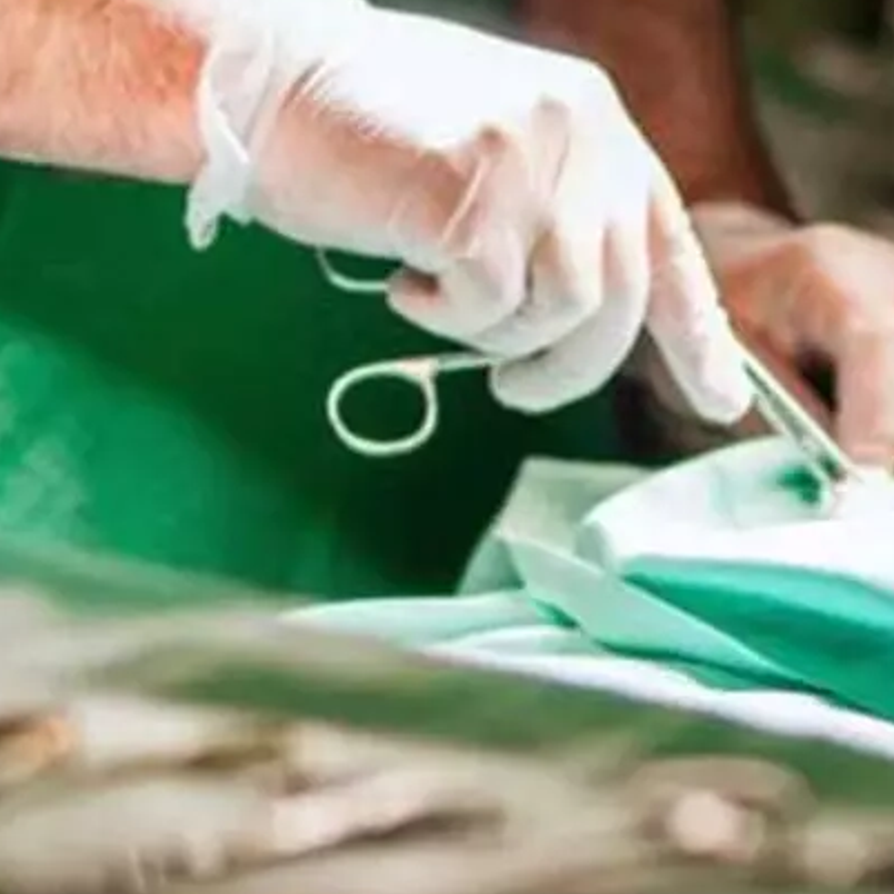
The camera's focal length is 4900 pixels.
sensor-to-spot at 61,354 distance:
1.4 m.
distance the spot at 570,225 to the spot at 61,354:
0.2 m.
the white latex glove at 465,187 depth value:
1.4 m.
